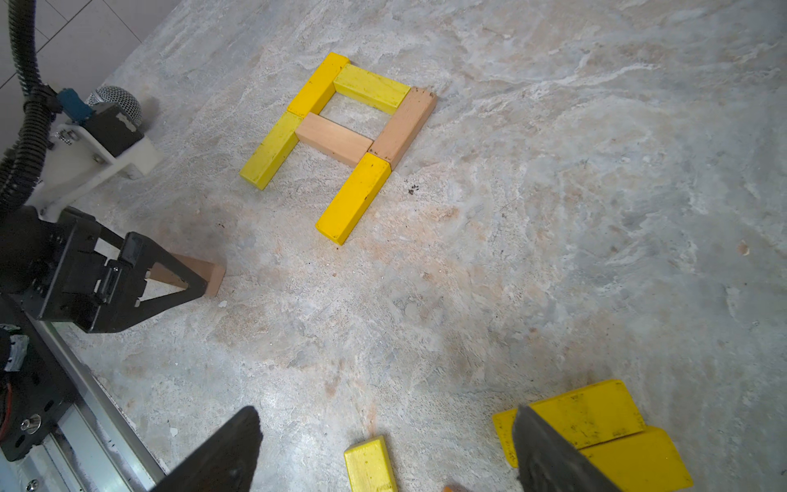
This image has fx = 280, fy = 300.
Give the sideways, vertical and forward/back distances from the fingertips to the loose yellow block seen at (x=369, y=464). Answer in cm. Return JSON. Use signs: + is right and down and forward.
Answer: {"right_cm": -0.9, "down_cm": 12.8, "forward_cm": 5.6}
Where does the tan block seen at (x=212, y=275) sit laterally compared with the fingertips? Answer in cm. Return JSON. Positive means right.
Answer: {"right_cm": -17.8}
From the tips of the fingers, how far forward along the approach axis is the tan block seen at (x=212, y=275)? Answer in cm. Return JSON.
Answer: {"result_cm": 18.7}
